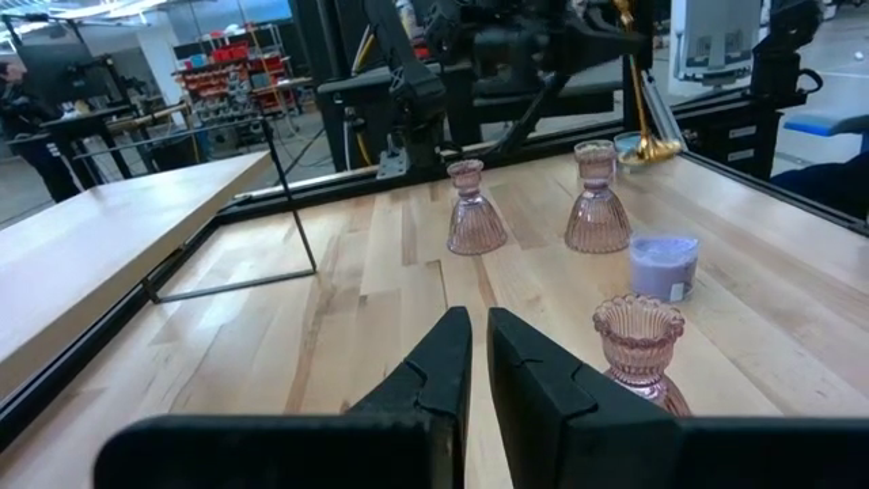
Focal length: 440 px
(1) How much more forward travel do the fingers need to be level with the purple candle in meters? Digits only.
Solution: 0.218
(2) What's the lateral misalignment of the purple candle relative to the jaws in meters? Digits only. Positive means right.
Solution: 0.160
